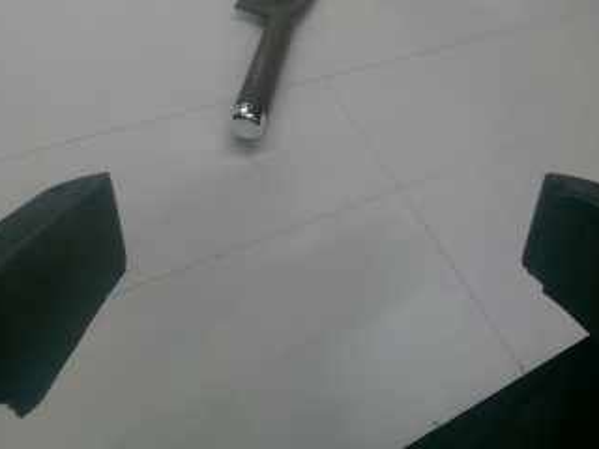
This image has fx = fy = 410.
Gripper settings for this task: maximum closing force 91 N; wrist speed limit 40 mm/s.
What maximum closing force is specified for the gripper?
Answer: 91 N
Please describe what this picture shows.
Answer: A dark-handled implement with a shiny metallic end cap lies on a pale surface marked with thin lines, with two dark gripper fingers visible at the left and right edges.
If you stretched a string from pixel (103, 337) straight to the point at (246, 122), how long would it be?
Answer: About 4.8 in, straight-line.
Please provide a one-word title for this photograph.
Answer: Workspace
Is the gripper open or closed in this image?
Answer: The gripper is open, with its two fingers spread apart.
